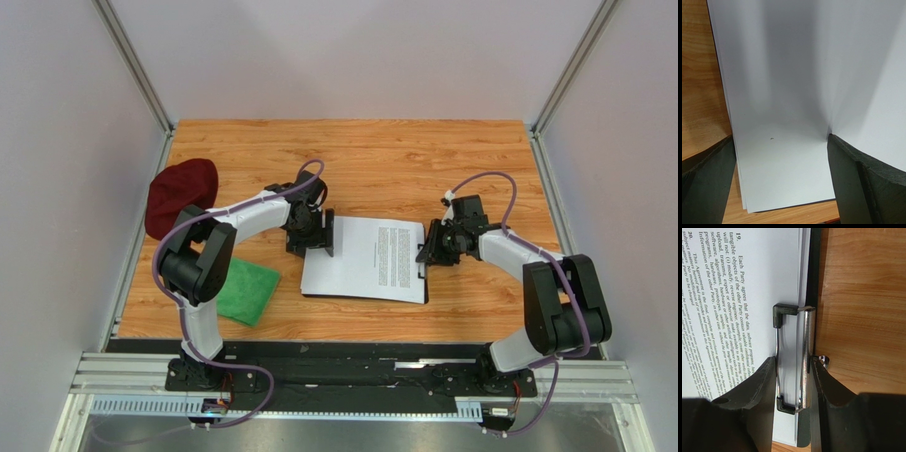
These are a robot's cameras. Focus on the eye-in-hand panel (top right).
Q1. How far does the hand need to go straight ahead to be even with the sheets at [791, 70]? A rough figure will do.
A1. 2 cm.

